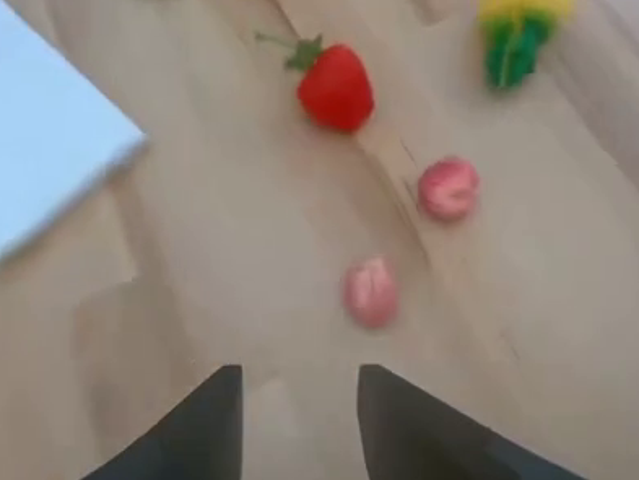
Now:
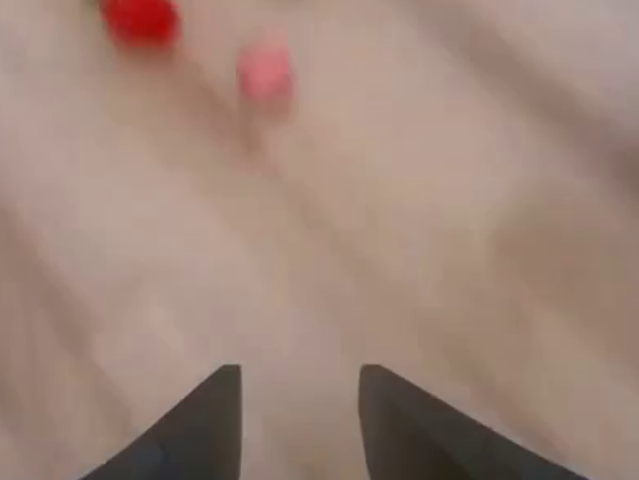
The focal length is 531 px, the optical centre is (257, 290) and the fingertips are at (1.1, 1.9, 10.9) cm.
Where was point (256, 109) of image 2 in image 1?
[428, 220]
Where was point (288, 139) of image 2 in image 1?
[455, 255]
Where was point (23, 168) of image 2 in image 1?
[182, 219]
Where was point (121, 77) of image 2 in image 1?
[298, 153]
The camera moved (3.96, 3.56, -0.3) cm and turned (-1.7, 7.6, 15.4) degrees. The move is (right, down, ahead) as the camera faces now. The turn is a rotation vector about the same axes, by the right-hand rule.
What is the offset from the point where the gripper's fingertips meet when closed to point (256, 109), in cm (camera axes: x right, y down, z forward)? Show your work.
Same point in image 1: (428, 220)
Lens distortion: small
With the camera's turn undone = (428, 220) rotated by (1.7, -7.6, -15.4) degrees = (329, 174)
Disparity in x = 329 - 256 = 73 px
Pixels from centre = 329 - 257 = 72 px
Depth = (focal length * move right - pixels from centre * move ahead) / disparity = (531 * 3.96 - 72 * (-0.3)) / 73 = (2102.76 - (-21.6)) / 73 = 2124.36 / 73 = 29.1 cm
Right of the camera = (x - centre x) * depth / focal length = (256 - 257) * 29.1 / 531 = -0.1 cm
Down from the camera = (y - centre y) * depth / focal length = (109 - 290) * 29.1 / 531 = -9.9 cm
From the fingertips = (right, down, depth) - fingertips = (-0.1, -9.9, 29.1) - (1.1, 1.9, 10.9) = (-1.2, -11.8, 18.2) cm
Between the fingers? no
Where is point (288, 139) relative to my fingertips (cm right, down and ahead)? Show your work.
Same point in image 1: (455, 255)
Lens distortion: small
With the camera's turn undone = (455, 255) rotated by (1.7, -7.6, -15.4) degrees = (362, 200)
Disparity in x = 362 - 288 = 74 px
Pixels from centre = 362 - 257 = 105 px
Depth = (focal length * move right - pixels from centre * move ahead) / disparity = (531 * 3.96 - 105 * (-0.3)) / 74 = (2102.76 - (-31.5)) / 74 = 2134.26 / 74 = 28.8 cm
Right of the camera = (x - centre x) * depth / focal length = (288 - 257) * 28.8 / 531 = 1.7 cm
Down from the camera = (y - centre y) * depth / focal length = (139 - 290) * 28.8 / 531 = -8.2 cm
From the fingertips = (right, down, depth) - fingertips = (1.7, -8.2, 28.8) - (1.1, 1.9, 10.9) = (0.6, -10.1, 17.9) cm
Between the fingers? no
